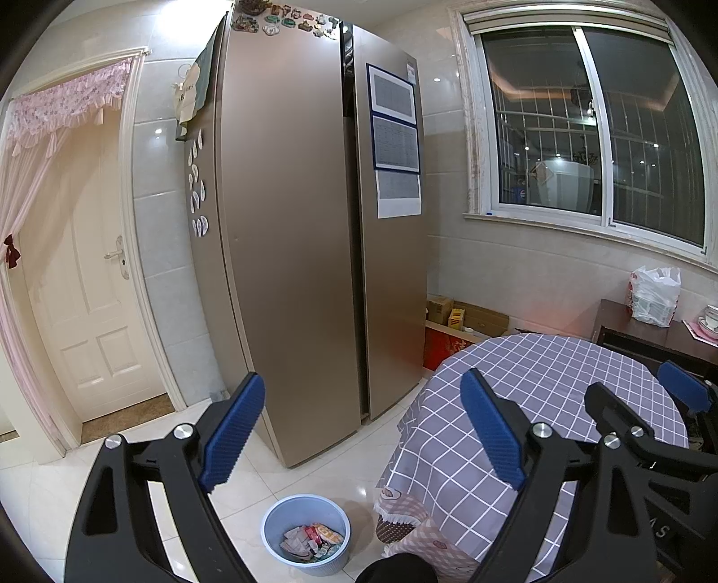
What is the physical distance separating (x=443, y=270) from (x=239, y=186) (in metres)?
1.33

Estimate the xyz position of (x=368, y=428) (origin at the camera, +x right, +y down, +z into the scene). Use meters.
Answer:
(0.035, 0.621, 1.222)

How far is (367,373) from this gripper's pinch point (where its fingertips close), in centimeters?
104.9

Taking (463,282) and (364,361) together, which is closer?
(364,361)

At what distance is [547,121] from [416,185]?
0.93 meters

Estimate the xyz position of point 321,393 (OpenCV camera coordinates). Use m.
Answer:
(-0.148, 0.352, 0.989)

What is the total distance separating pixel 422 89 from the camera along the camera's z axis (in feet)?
4.41

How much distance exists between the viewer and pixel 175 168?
1019 mm

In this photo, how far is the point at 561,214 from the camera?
112.8 centimetres

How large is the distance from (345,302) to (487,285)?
92.4 cm

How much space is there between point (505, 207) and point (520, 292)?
1.624ft

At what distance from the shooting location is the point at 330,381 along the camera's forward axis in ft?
3.30

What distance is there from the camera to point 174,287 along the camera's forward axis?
117.4 centimetres

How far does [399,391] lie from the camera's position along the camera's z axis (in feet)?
4.50

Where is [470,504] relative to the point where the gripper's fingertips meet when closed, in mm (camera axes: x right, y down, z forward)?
(124, 199, 101)

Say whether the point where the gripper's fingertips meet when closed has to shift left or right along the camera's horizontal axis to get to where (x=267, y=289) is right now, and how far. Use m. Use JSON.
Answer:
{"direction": "left", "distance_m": 0.267}

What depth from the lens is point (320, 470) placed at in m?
0.99

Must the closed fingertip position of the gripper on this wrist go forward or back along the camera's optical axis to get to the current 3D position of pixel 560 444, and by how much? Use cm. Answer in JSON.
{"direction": "back", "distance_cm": 7.2}

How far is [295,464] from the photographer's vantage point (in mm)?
1008

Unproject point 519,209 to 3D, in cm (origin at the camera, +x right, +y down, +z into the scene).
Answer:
(88.3, -50.2, 130.5)

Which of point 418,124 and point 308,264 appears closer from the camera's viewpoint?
point 308,264

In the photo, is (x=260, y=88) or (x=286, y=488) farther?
(x=286, y=488)

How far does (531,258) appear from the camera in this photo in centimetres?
122.4

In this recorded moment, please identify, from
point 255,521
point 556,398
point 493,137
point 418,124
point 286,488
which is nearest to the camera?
point 556,398

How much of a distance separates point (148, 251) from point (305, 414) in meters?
1.06

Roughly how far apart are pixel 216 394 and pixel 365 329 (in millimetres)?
1024

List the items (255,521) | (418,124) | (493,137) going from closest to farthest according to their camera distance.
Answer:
(255,521)
(418,124)
(493,137)
